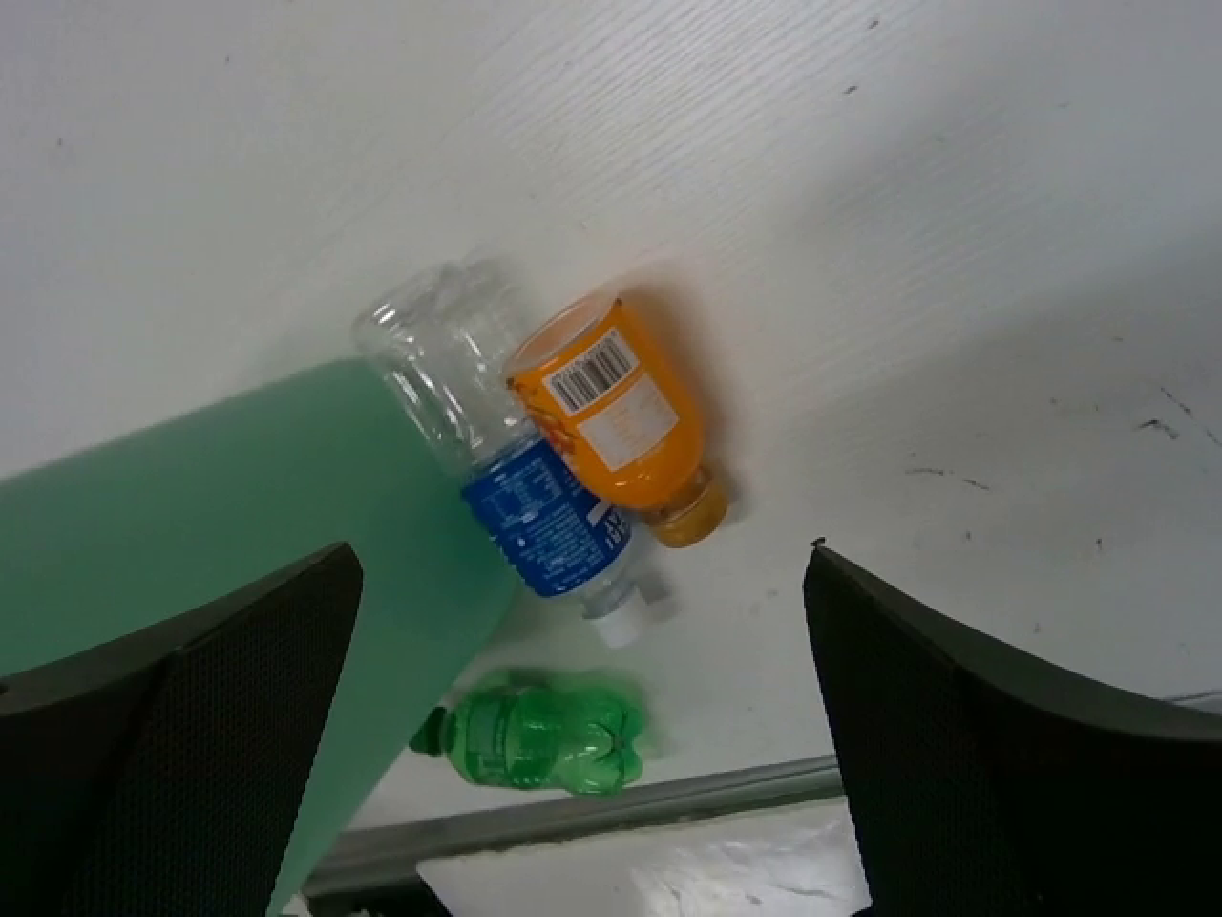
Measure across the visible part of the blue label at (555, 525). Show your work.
True size ≈ 6.8 cm
Endpoints: (504, 460), (594, 574)
Size in pixels = √((594 - 504)² + (574 - 460)²) = 145 px
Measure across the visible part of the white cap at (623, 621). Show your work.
True size ≈ 2.8 cm
Endpoints: (600, 637), (646, 606)
Size in pixels = √((646 - 600)² + (637 - 606)²) = 55 px
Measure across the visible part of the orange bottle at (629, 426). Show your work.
True size ≈ 6.0 cm
Endpoints: (571, 469), (684, 387)
Size in pixels = √((684 - 571)² + (469 - 387)²) = 140 px
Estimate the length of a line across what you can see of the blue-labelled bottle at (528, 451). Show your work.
True size ≈ 21.7 cm
Endpoints: (410, 281), (646, 620)
Size in pixels = √((646 - 410)² + (620 - 281)²) = 413 px
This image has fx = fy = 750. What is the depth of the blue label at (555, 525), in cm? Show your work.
Depth = focal length · true size / size in pixels = 750 · 6.8 / 145 = 35.2 cm
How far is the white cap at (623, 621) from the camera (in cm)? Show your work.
Depth = focal length · true size / size in pixels = 750 · 2.8 / 55 = 38.2 cm
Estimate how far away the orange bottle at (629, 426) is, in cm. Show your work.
Depth = focal length · true size / size in pixels = 750 · 6.0 / 140 = 32.1 cm
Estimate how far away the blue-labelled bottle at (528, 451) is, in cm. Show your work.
Depth = focal length · true size / size in pixels = 750 · 21.7 / 413 = 39.4 cm
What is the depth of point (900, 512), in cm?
34.5
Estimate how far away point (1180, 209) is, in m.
0.26
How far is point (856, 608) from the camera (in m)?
0.12
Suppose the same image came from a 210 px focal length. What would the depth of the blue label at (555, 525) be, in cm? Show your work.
Depth = focal length · true size / size in pixels = 210 · 6.8 / 145 = 9.8 cm
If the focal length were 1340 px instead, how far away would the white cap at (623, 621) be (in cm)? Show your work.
Depth = focal length · true size / size in pixels = 1340 · 2.8 / 55 = 68.2 cm
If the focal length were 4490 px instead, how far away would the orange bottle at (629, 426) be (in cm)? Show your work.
Depth = focal length · true size / size in pixels = 4490 · 6.0 / 140 = 192.4 cm
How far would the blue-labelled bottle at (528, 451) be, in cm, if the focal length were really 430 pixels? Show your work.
Depth = focal length · true size / size in pixels = 430 · 21.7 / 413 = 22.6 cm
